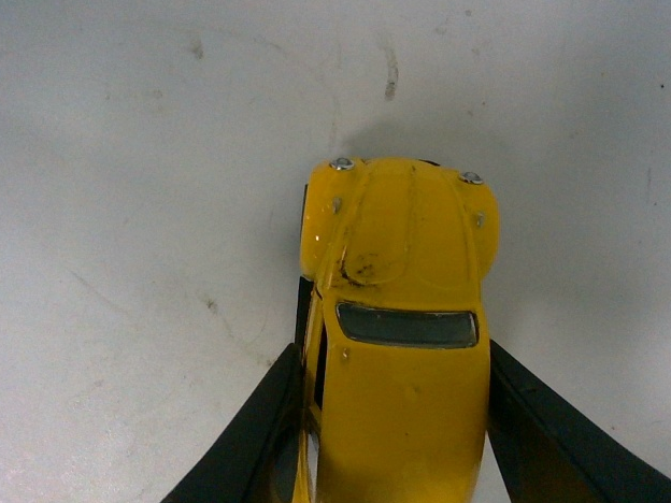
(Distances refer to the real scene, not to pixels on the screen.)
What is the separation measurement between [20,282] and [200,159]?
0.06 meters

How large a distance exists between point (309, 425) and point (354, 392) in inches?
0.53

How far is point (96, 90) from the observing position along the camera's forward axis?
105mm

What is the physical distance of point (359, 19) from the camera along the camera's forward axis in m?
0.11

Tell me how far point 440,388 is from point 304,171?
0.06 meters

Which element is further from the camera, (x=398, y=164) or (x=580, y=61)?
(x=580, y=61)

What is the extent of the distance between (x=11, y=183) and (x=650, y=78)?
0.577 ft

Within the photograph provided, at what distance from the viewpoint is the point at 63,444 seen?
110 mm

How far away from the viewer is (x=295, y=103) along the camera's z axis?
111 mm

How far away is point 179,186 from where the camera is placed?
0.11 meters

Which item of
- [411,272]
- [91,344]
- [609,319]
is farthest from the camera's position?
[609,319]

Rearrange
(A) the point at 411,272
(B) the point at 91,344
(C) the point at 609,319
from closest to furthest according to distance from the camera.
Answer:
(A) the point at 411,272
(B) the point at 91,344
(C) the point at 609,319

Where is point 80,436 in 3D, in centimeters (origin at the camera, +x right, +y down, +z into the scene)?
(-6.7, 4.9, 11.1)

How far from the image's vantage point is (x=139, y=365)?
11.1cm

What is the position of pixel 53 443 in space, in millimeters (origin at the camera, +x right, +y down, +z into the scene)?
(-73, 50, 110)

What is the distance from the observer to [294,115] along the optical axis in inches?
4.36

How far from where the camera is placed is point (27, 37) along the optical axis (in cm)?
10.4

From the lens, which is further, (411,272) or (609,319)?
(609,319)

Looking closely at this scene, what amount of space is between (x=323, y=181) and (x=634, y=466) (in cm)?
7.2

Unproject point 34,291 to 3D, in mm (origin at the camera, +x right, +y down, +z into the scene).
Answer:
(-76, 10, 107)

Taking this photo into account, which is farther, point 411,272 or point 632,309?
point 632,309

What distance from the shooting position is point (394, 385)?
0.257 feet
